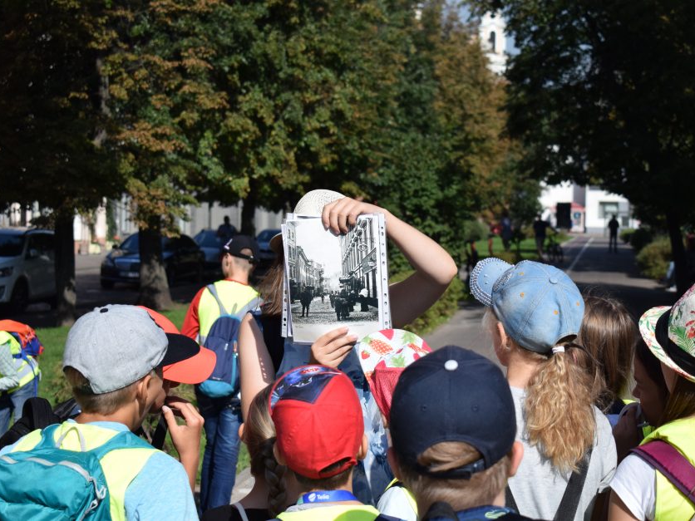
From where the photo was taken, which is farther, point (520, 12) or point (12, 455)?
point (520, 12)

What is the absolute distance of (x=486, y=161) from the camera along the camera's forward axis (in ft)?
146

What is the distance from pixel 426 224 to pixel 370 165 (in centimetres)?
516

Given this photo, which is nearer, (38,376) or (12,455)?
(12,455)

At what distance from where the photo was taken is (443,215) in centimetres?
2021

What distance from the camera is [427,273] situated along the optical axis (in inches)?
111

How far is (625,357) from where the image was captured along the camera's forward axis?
3.14 m

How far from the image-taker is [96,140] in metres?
15.4

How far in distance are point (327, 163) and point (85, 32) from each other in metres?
7.49

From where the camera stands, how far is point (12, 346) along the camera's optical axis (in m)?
5.96

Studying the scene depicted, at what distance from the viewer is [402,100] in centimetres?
3207

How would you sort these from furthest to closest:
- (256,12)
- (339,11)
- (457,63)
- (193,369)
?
(457,63) → (339,11) → (256,12) → (193,369)

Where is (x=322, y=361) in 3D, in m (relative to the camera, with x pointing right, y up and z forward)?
(-0.08, -0.32, 2.53)

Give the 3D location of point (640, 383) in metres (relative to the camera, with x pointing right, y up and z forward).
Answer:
(1.02, -0.43, 2.77)

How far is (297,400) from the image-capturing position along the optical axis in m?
2.18

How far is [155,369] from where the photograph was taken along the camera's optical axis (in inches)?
98.7

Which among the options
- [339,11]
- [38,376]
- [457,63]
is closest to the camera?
[38,376]

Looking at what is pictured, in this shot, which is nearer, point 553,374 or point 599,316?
point 553,374

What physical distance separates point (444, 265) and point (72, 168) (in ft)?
41.6

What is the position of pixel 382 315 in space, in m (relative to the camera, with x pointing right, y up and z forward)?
(0.11, -0.17, 2.54)

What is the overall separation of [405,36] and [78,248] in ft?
71.5

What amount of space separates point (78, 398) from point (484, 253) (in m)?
37.4

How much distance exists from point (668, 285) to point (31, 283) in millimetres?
17885
